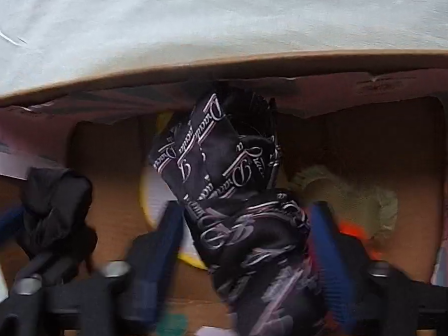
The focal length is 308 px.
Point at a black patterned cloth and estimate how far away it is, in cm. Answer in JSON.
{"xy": [235, 181], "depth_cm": 11.2}
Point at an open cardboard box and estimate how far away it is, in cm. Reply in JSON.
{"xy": [245, 66], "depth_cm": 10.4}
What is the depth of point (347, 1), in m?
0.173
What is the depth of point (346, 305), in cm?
6.8
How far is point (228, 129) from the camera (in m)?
0.115
